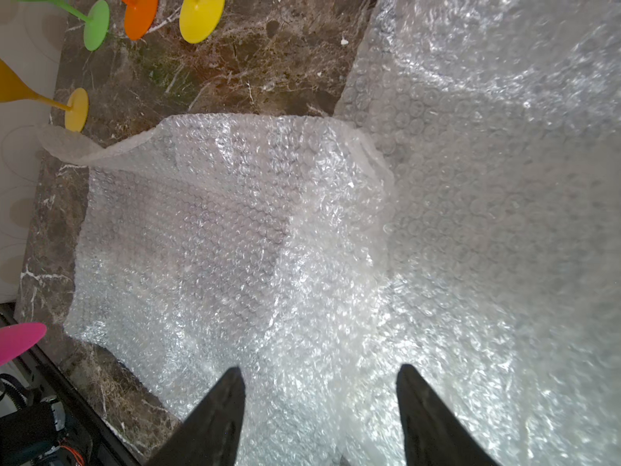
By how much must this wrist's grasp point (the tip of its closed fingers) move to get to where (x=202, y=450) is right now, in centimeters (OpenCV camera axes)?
(-3.0, 0.0, -3.0)

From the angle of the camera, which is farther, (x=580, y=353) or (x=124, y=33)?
(x=124, y=33)

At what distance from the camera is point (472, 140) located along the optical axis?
15.6 cm

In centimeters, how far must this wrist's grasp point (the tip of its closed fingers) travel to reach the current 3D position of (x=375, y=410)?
11.6

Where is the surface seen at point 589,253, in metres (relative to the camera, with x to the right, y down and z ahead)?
(0.141, 0.010, 0.126)

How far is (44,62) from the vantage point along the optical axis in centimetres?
50.6

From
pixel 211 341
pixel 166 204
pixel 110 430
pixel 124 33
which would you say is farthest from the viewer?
pixel 124 33

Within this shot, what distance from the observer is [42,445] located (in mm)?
368

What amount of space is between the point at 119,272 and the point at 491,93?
1.395 feet

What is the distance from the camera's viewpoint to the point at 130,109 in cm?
37.0

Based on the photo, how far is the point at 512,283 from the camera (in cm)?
14.2

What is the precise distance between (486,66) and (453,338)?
0.15 meters

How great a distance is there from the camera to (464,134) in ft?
0.52

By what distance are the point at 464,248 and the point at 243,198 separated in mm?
187

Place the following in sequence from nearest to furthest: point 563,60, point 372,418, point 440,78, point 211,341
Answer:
point 563,60 → point 440,78 → point 372,418 → point 211,341

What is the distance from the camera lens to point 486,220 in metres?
0.15

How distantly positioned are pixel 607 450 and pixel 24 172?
83.3 centimetres

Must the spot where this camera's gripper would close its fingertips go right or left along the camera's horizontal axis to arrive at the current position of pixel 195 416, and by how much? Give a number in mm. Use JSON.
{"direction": "left", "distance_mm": 35}

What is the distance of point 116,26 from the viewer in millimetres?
401

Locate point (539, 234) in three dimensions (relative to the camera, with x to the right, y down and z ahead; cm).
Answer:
(12.4, 0.1, 13.7)

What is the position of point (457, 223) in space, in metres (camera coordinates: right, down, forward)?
(0.091, -0.005, 0.159)

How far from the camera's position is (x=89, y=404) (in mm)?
382

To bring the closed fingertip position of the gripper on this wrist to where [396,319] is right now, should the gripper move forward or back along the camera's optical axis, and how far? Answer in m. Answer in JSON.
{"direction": "forward", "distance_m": 0.079}

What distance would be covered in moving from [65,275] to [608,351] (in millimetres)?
619

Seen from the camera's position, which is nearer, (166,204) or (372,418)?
(372,418)

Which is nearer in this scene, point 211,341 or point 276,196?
point 276,196
